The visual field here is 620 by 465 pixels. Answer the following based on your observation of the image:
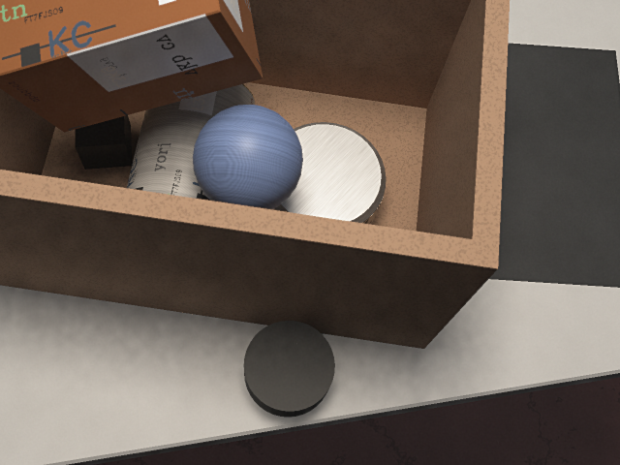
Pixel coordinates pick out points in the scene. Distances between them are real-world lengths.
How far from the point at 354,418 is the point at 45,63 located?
0.970 ft

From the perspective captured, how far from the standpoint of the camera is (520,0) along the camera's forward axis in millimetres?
644

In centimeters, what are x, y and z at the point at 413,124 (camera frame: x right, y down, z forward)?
(7.8, -8.2, 59.0)

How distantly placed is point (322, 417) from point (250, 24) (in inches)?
9.98

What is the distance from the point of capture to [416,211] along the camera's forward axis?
563mm

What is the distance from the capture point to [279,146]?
44.1cm

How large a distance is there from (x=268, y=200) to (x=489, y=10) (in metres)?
0.162

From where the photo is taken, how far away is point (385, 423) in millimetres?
1370

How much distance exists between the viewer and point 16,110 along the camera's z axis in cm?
49.0

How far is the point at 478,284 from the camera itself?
0.395 metres

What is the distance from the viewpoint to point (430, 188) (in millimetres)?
521

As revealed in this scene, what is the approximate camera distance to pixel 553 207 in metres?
0.575

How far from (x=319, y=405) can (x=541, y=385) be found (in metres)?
0.152

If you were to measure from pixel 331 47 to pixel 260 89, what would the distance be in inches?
3.05

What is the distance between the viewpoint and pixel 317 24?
517 mm

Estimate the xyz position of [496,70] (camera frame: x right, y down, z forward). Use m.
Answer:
(0.099, -0.086, 0.413)

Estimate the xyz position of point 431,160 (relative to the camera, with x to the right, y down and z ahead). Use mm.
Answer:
(84, -50, 535)
